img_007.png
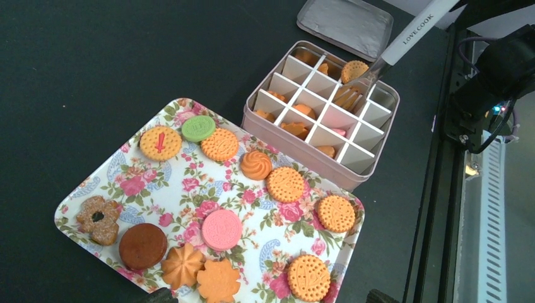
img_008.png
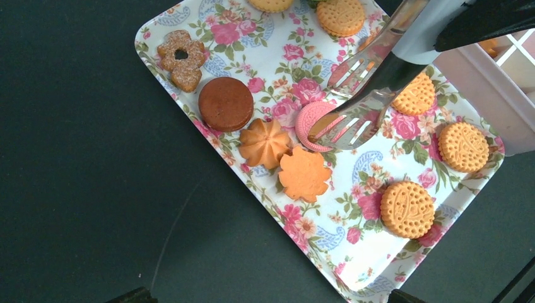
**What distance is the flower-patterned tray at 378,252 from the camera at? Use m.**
About 0.230 m.

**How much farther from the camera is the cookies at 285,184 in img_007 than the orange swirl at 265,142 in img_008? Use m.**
0.127 m.

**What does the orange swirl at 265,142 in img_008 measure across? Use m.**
About 0.040 m.

